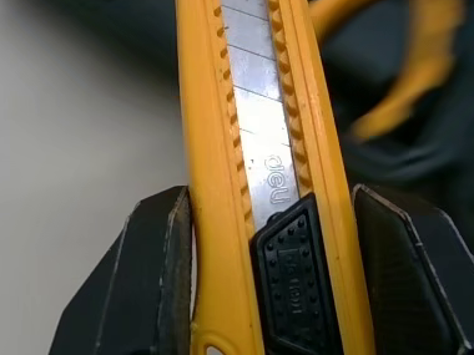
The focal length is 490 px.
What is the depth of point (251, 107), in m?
0.110
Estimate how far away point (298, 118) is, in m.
0.107
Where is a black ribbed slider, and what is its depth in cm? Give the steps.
Position in the image: (290, 274)
Endpoints: (263, 327), (335, 316)
Apparent span = sqrt((335 - 263)**2 + (327 - 316)**2) = 73 px
Physical span ~ 1.3 cm
Distance from the camera = focal length * physical span / apparent span = 490 * 1.3 / 73 = 8.7 cm
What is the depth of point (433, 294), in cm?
6.4
